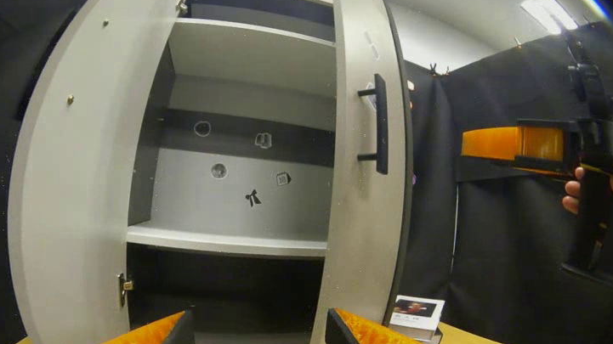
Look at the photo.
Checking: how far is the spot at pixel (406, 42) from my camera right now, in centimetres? Around 173.4 cm.
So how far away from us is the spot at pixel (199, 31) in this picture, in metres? Maybe 0.440 m.
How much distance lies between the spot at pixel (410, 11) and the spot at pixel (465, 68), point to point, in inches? Approximately 36.7 in.
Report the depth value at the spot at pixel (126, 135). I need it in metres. 0.296 m or so.
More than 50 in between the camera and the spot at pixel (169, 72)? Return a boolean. False
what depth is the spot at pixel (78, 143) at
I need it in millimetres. About 172 mm.
